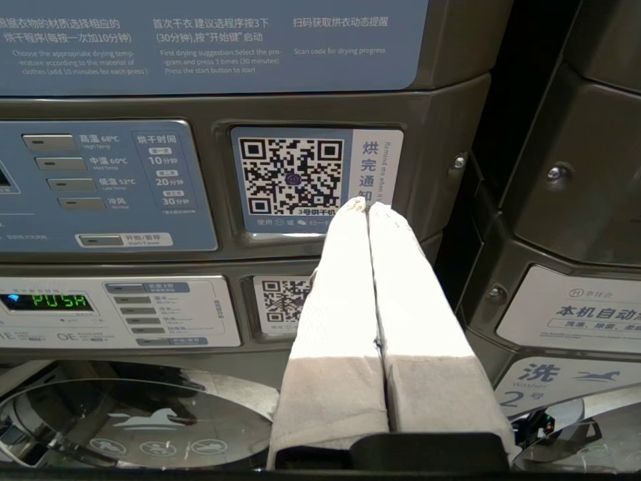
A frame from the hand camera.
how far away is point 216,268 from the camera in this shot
Roughly 32.6 centimeters from the viewpoint.

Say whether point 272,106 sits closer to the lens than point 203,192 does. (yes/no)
Yes.

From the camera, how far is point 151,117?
It's about 23.3 centimeters away.

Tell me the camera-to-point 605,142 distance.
Around 26.1 centimeters.

